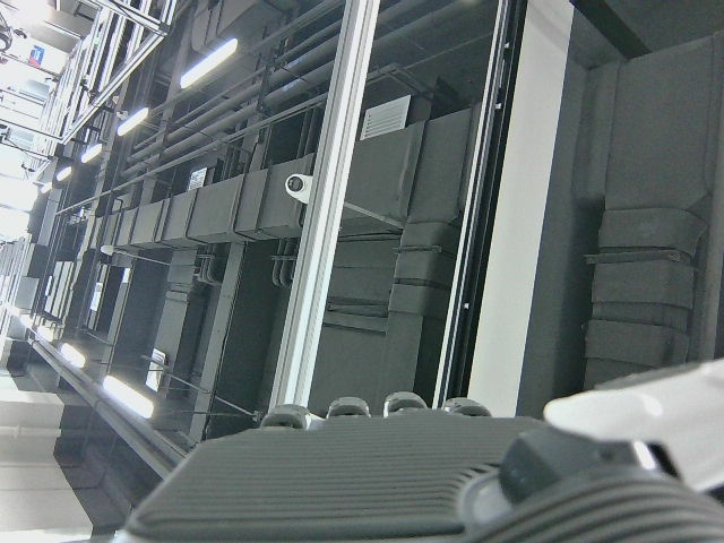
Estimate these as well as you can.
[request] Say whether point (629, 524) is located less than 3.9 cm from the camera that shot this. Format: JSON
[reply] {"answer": false}
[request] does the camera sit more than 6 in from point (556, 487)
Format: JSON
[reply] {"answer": false}
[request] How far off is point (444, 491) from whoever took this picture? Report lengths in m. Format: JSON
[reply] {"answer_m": 0.079}
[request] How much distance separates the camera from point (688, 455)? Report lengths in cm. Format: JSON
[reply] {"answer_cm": 7.6}
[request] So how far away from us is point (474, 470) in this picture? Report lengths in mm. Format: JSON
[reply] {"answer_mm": 85}
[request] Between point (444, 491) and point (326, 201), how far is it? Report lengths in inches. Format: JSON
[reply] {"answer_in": 23.9}
